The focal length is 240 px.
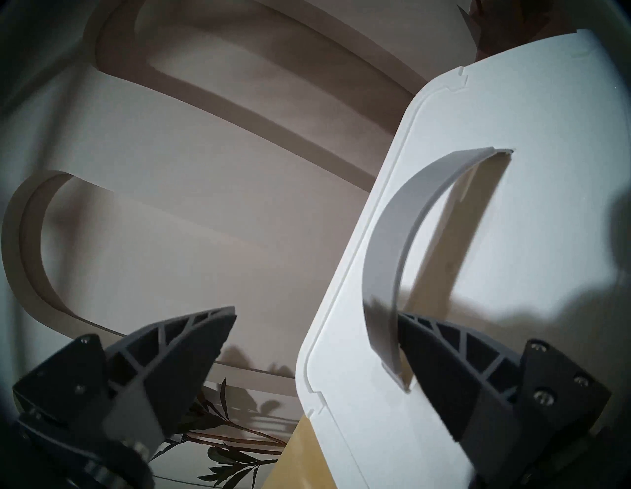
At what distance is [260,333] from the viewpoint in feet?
4.786

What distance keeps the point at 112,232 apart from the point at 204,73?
972 millimetres

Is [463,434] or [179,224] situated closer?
[463,434]

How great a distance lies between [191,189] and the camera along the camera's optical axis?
3.468 ft

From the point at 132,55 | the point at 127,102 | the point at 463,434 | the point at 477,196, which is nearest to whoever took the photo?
the point at 463,434

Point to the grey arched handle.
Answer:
(406, 232)

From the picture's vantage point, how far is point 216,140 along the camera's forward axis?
105.0 centimetres

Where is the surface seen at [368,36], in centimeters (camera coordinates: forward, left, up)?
(116.0, -31.1, 114.5)

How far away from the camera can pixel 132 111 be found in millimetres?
922

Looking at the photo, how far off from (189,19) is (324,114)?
947 millimetres

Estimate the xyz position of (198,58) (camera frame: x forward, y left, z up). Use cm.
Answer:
(112.0, 61.1, 99.8)

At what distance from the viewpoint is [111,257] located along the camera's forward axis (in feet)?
3.770

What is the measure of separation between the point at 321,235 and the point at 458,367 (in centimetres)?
121.1

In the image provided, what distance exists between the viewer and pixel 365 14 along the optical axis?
3.706 ft

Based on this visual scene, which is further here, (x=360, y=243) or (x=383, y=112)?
(x=383, y=112)

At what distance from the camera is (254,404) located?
1335 mm

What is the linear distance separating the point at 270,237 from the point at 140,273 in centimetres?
74.2

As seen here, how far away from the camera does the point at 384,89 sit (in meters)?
1.433
